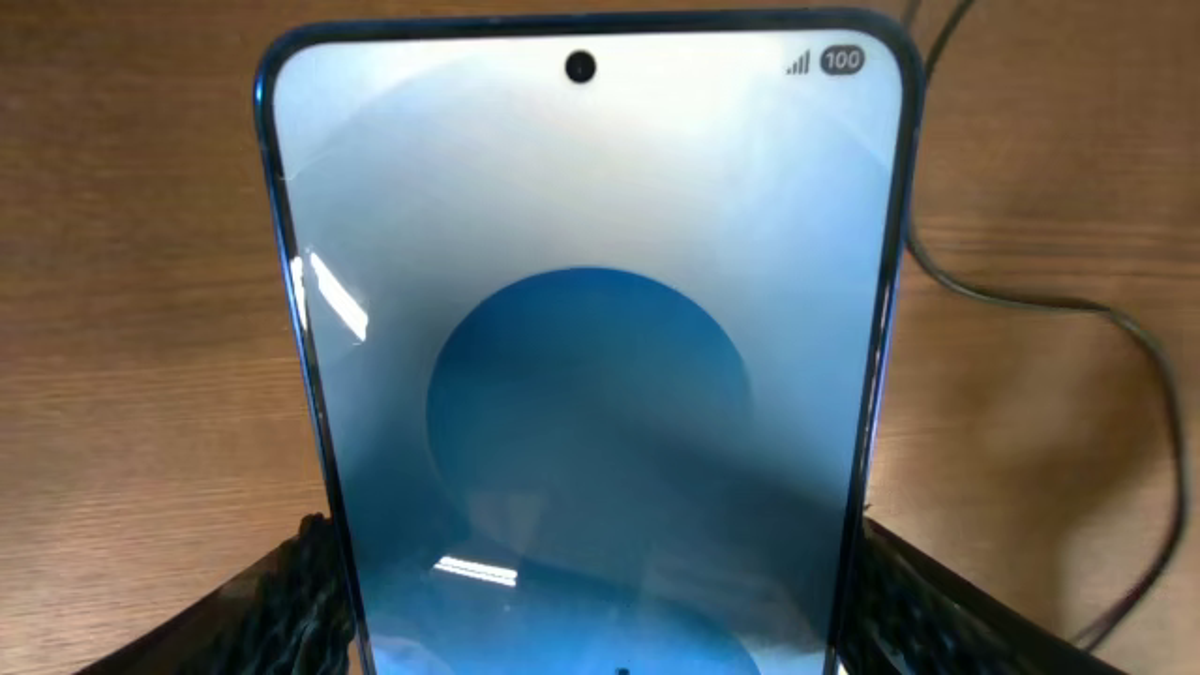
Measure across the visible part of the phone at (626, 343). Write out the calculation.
Actual size ≈ 7.7 cm
Endpoints: (299, 347), (886, 340)
Size in the image = √((886 - 299)² + (347 - 340)²) = 587 px
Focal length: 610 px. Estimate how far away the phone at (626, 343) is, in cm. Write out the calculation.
Distance from the camera = focal length · actual size / size in the image = 610 · 7.7 / 587 = 8.0 cm
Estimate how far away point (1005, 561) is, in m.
0.320
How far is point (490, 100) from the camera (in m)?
0.071
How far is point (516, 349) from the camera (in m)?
0.081
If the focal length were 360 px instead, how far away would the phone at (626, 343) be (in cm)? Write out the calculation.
Distance from the camera = focal length · actual size / size in the image = 360 · 7.7 / 587 = 4.7 cm
